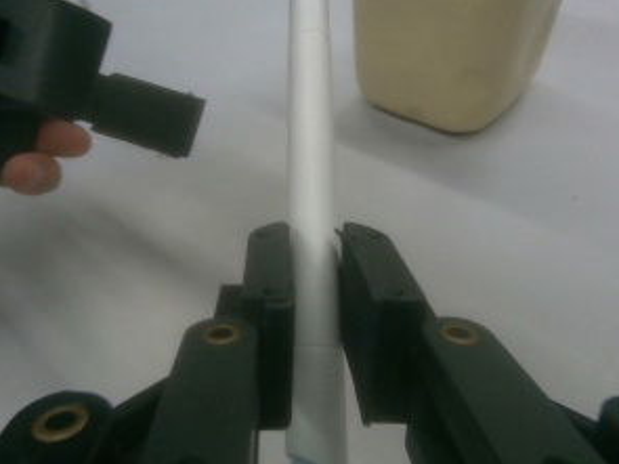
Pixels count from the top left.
(1) how far away is point (x=332, y=410) from the camera in this shot
Measure in inches.
Solution: 3.0 in
(2) Quick one: depth of point (x=385, y=292)? Measure in inches.
Solution: 2.8 in
(3) Would you say point (x=406, y=169) sits under 23 in away from the camera?
Solution: yep
(4) Give me the depth of point (x=422, y=36). Measure in inches.
Solution: 8.4 in
